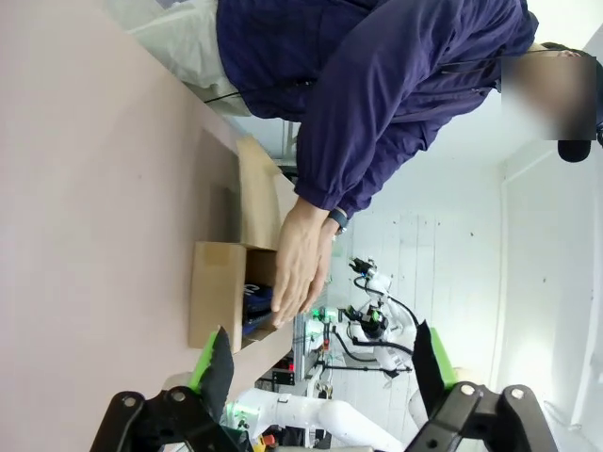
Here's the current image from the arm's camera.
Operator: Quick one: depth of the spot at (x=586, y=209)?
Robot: I'd estimate 1.65 metres.
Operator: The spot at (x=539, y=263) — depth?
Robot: Approximately 2.32 metres.
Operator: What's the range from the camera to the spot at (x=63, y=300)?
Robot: Approximately 0.29 metres.
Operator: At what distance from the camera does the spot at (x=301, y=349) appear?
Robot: Estimated at 1.98 metres.
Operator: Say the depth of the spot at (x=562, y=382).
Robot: Estimated at 1.72 metres.
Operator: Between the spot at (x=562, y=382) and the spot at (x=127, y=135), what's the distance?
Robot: Just about 2.72 metres.
